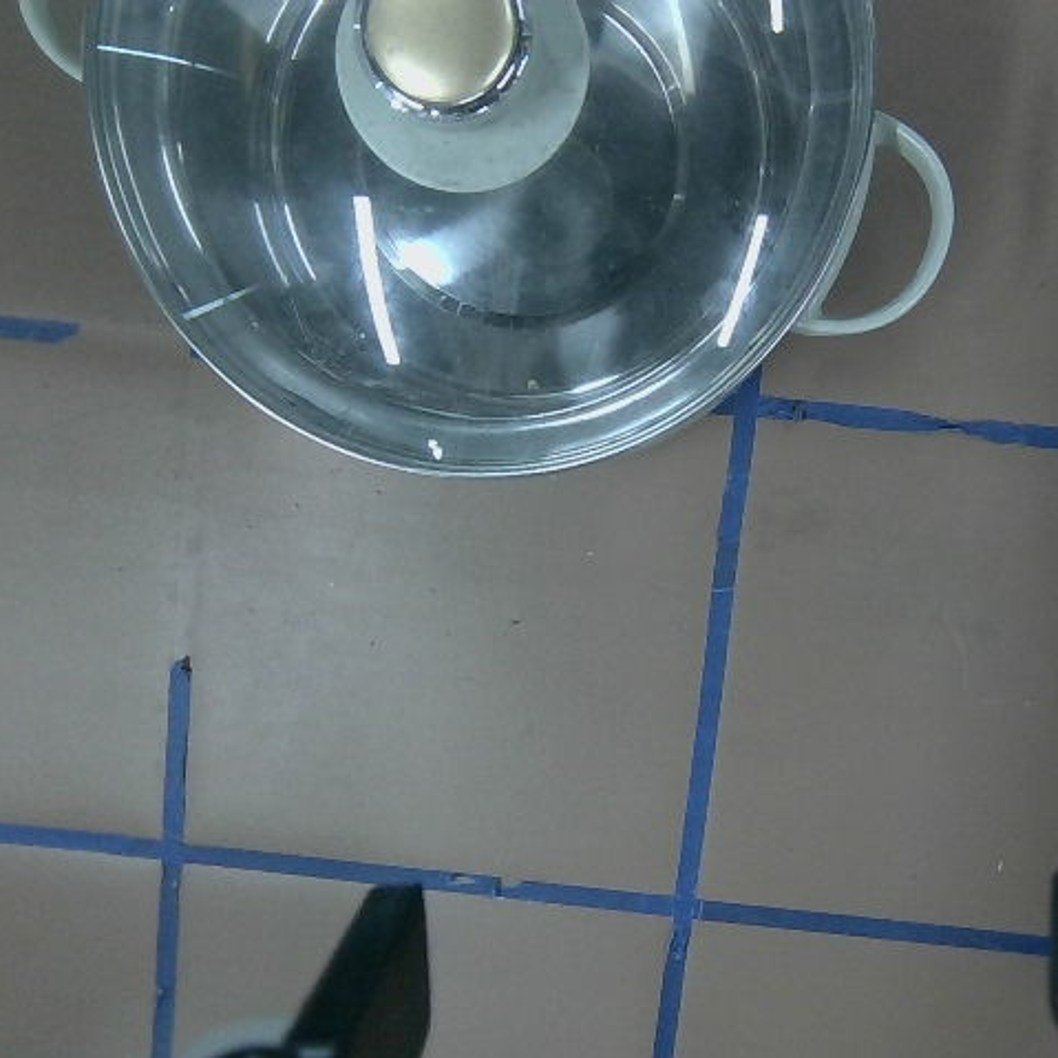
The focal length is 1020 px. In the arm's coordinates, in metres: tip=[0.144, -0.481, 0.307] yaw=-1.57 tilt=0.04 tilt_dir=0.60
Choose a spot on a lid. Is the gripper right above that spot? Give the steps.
Lid: pixel (478, 237)
Where the gripper would land: (699, 614)
Error right in the image ≈ -0.088 m
Error up in the image ≈ 0.162 m
Image right, in the arm's axes = (cos(yaw), sin(yaw)) = (cos(-1.57), sin(-1.57)) = (0.001, -1.000)
Image up, in the arm's axes = (-sin(yaw), cos(yaw)) = (1.000, 0.001)
Move = error right · image right + error up · image up = -0.088 · (0.001, -1.000) + 0.162 · (1.000, 0.001) = (0.162, 0.088) m
New position = tip + move = (0.144, -0.481) + (0.162, 0.088) = (0.306, -0.393) m
Length of the move = √(0.162² + 0.088²) = 0.184 m
Lined up (within 0.02 m)? 0.184 ≥ 0.02, so no
